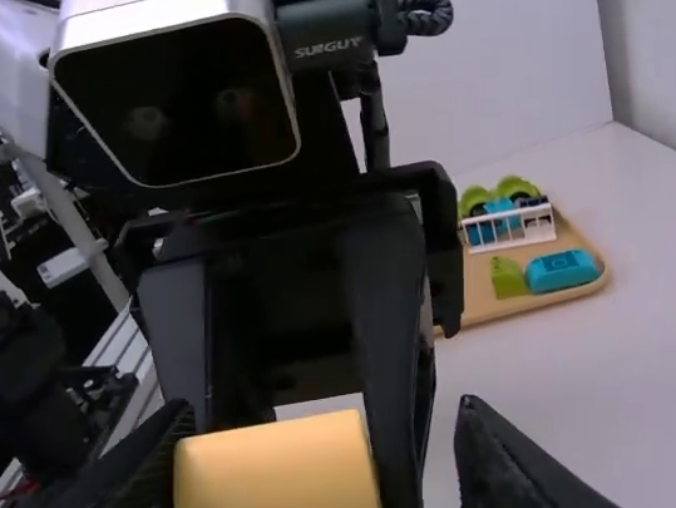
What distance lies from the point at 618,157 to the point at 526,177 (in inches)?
4.73

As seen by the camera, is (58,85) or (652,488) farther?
(652,488)

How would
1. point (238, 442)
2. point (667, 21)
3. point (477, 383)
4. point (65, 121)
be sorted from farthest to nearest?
point (667, 21) → point (477, 383) → point (65, 121) → point (238, 442)

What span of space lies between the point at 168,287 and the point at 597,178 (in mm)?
655

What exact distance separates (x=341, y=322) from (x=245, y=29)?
0.294 feet

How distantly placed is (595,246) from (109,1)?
51.8 cm

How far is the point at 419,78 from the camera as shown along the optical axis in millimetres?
755

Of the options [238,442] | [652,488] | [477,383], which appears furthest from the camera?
[477,383]

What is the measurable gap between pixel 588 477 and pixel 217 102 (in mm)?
337

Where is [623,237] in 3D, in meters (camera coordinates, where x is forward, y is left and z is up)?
(0.521, -0.299, 0.017)

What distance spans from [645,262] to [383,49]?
0.47 meters

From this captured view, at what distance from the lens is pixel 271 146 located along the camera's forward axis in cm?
11.4

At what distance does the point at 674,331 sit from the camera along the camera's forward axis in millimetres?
395

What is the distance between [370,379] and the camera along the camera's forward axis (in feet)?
0.34

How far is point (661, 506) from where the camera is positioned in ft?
0.96

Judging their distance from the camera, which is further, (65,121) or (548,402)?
(548,402)

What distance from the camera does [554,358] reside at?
1.365 feet

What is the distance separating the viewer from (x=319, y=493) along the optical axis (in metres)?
0.07

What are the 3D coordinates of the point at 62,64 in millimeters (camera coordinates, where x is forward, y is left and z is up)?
(90, 53, 36)

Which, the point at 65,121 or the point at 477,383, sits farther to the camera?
the point at 477,383

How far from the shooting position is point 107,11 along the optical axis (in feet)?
0.30

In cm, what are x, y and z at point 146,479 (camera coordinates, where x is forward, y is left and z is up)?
(7.0, 2.8, -3.2)

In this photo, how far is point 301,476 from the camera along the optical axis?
0.08 meters
